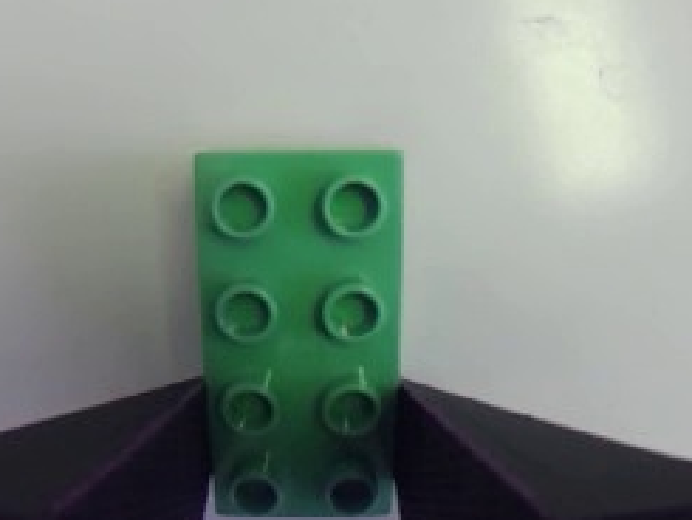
Give me the direct distance from the large green eight-stud brick at (300, 326) to the surface at (546, 382). I need it in inches. Tell me briefly. Answer: About 2 inches apart.
Please give distance of the surface at (475, 343) from the surface at (600, 134). I need it in inches. Tell me briefly. Answer: Somewhere around 2 inches.
Is the surface at (546, 382) or is the surface at (320, 204) the farther one from the camera? Tell me briefly. Answer: Farther: the surface at (546, 382)
Would you say the large green eight-stud brick at (300, 326) sits under 8 inches away from the camera? Write 1 for yes and 0 for no. Answer: 1
